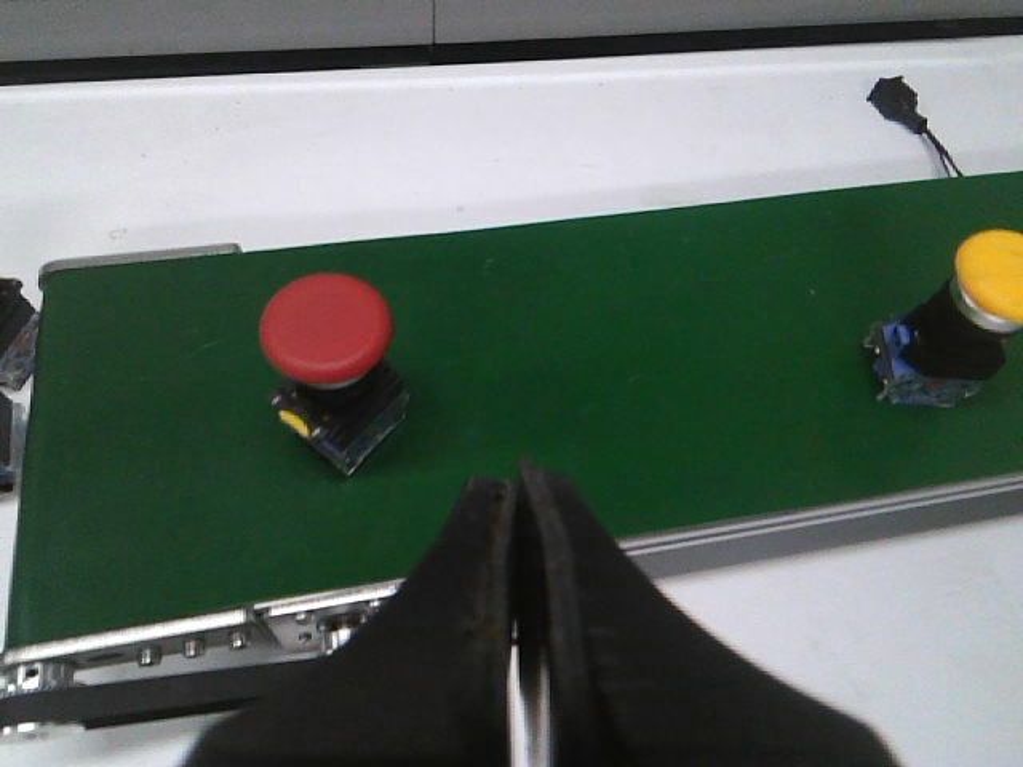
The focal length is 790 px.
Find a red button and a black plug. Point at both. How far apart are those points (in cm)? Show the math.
Red button: pixel (325, 326), depth: about 23.5 cm
Black plug: pixel (892, 96), depth: about 51.0 cm
Difference in the image plane: about 33.7 cm
Depth difference = 51.0 - 23.5 = 27.5 cm
Distance = sqrt(difference in the image plane^2 + depth difference^2) = sqrt(33.7^2 + 27.5^2) = 43.5 cm
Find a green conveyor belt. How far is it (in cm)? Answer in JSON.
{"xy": [668, 355], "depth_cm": 32.6}
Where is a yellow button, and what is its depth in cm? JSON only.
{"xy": [988, 256], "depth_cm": 26.8}
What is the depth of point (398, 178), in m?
0.451
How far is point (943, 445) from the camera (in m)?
0.314
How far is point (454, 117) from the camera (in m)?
0.479
